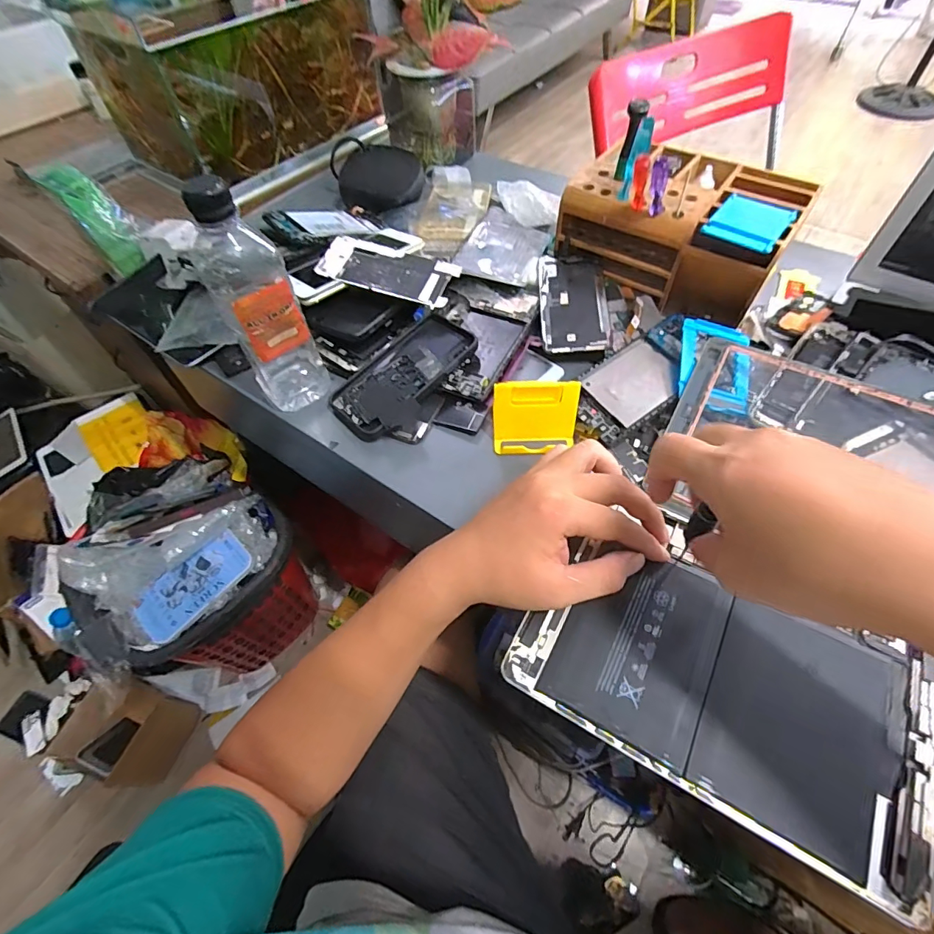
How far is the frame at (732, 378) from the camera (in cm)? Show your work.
Opposite edges: (713, 322), (714, 411)
Actual span: about 8.2 cm
Apparent span = sqrt((714 - 713)^2 + (411 - 322)^2) = 89 px
Focal length: about 470 px
Depth = focal length * actual span / apparent span = 470 * 8.2 / 89 = 43.3 cm
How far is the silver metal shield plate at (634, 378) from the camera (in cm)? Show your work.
Opposite edges: (599, 405), (667, 359)
Actual span: about 7.6 cm
Apparent span = sqrt((667 - 599)^2 + (405 - 359)^2) = 82 px
Depth = focal length * actual span / apparent span = 470 * 7.6 / 82 = 43.6 cm
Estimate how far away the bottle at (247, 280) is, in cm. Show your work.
Opposite edges: (192, 178), (317, 401)
Actual span: about 21.0 cm
Apparent span = sqrt((317 - 192)^2 + (401 - 178)^2) = 256 px
Depth = focal length * actual span / apparent span = 470 * 21.0 / 256 = 38.6 cm
